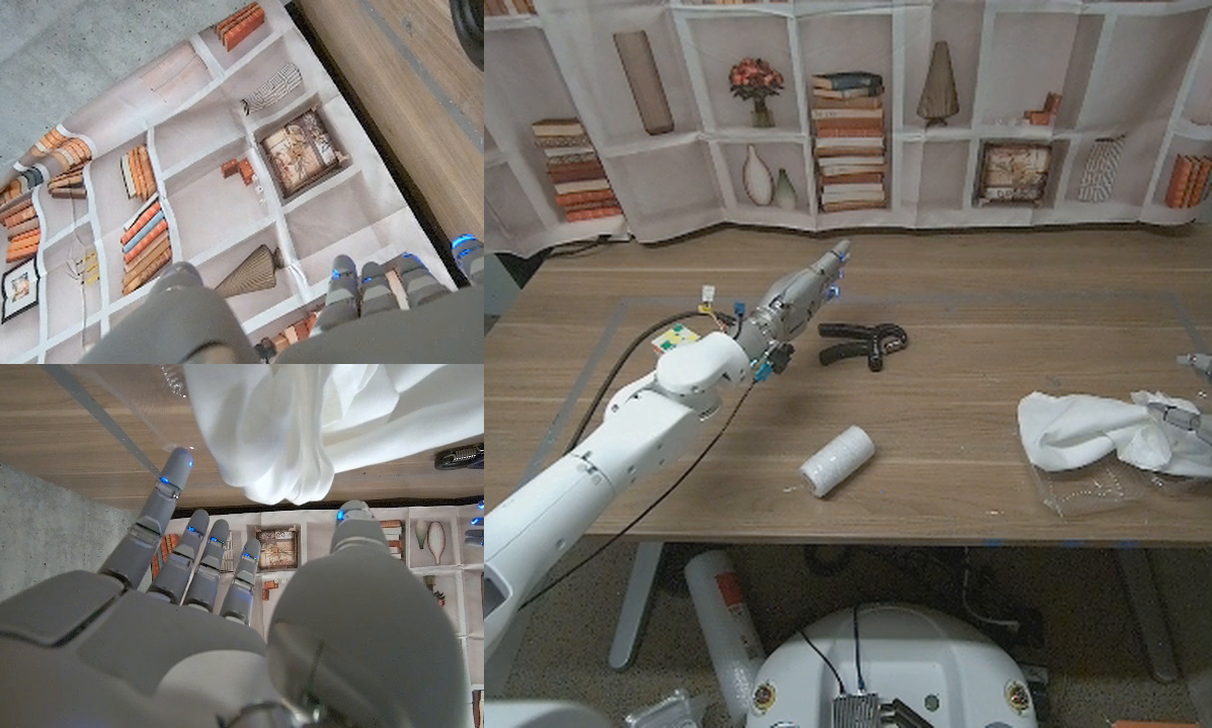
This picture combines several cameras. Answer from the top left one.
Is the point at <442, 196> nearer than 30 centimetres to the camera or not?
No

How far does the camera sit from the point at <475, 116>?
25.3 centimetres

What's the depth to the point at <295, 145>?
61.9 centimetres

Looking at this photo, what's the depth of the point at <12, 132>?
105.6 centimetres

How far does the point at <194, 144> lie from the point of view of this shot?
73.8 centimetres

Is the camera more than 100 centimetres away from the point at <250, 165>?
No

